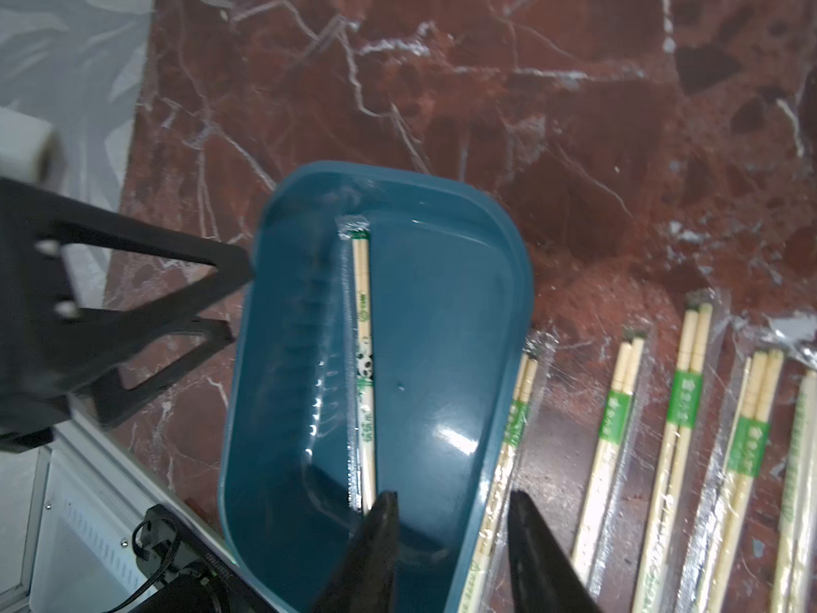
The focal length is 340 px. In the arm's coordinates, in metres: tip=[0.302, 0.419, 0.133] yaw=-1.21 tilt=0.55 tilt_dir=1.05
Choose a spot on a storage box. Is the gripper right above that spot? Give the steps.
Storage box: pixel (436, 344)
Going straight down, the gripper lands at: (505, 424)
Offset right in the picture ≈ -0.062 m
Offset up in the picture ≈ 0.021 m
Picture right, in the arm's axes = (cos(yaw), sin(yaw)) = (cos(-1.21), sin(-1.21)) = (0.353, -0.936)
Picture up, in the arm's axes = (-sin(yaw), cos(yaw)) = (0.936, 0.353)
Move = offset right × picture right + offset up × picture up = -0.062 × (0.353, -0.936) + 0.021 × (0.936, 0.353) = (-0.002, 0.065) m
Goal = tip + move = (0.302, 0.419) + (-0.002, 0.065) = (0.300, 0.484) m
Length of the move = √((-0.002)² + 0.065²) = 0.065 m
Lined up (within 0.02 m)? 0.065 ≥ 0.02, so no
